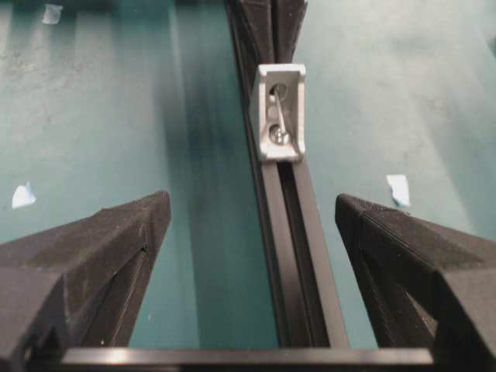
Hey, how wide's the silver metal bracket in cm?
about 2.3 cm
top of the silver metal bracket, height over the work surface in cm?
about 6.4 cm
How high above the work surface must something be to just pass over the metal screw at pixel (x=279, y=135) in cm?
about 5.2 cm
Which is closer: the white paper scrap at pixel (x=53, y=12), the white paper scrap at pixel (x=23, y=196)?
the white paper scrap at pixel (x=23, y=196)
